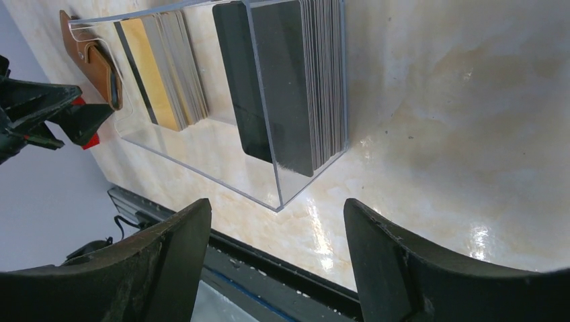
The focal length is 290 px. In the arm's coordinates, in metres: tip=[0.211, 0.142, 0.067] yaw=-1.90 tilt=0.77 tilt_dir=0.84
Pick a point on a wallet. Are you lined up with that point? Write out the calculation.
Wallet: at (91, 60)
Going straight down, the gripper lands at: (337, 158)
Error right in the picture ~ -0.343 m
Error up in the picture ~ 0.004 m
Picture right, in the arm's axes = (cos(yaw), sin(yaw)) = (cos(-1.90), sin(-1.90)) = (-0.323, -0.946)
Picture up, in the arm's axes = (-sin(yaw), cos(yaw)) = (0.946, -0.323)
Move = error right * picture right + error up * picture up = -0.343 * (-0.323, -0.946) + 0.004 * (0.946, -0.323) = (0.115, 0.323) m
Goal = tip + move = (0.211, 0.142) + (0.115, 0.323) = (0.326, 0.465) m
Distance to move = sqrt(0.115**2 + 0.323**2) = 0.343 m
Lined up (within 0.02 m)? 0.343 >= 0.02, so no
